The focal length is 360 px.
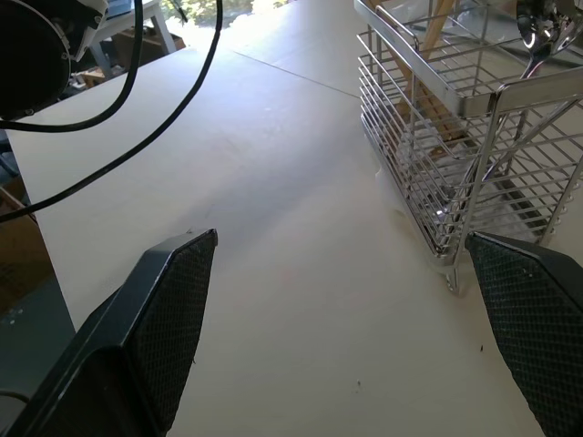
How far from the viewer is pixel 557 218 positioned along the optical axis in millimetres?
247

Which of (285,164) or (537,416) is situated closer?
(537,416)

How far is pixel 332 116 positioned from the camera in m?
0.44

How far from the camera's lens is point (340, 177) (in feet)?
1.17

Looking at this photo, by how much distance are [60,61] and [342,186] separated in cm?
24.1

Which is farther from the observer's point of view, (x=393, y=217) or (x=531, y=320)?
(x=393, y=217)

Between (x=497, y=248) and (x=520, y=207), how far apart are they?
209 millimetres

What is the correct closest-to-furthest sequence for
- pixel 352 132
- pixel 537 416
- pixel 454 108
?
pixel 537 416, pixel 454 108, pixel 352 132

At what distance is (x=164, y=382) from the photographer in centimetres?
6.6

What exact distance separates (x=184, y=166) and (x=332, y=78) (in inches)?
9.92

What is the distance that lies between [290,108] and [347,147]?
0.411 feet

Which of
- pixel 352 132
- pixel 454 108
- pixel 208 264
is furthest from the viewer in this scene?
pixel 352 132

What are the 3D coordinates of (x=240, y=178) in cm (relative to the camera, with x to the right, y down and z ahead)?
(-4.8, -4.2, 38.5)

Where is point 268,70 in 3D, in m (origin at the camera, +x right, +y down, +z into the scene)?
(-0.029, -0.239, 0.579)

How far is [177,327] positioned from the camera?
72mm

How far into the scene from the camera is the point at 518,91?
0.15 meters

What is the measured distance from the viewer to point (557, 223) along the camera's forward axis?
25.3cm

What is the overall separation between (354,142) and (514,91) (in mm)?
246

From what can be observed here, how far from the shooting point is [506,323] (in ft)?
0.27

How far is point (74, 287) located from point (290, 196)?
215 mm

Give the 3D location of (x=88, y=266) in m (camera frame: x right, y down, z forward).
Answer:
(-0.186, 0.046, 0.336)

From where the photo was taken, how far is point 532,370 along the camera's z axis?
73 millimetres
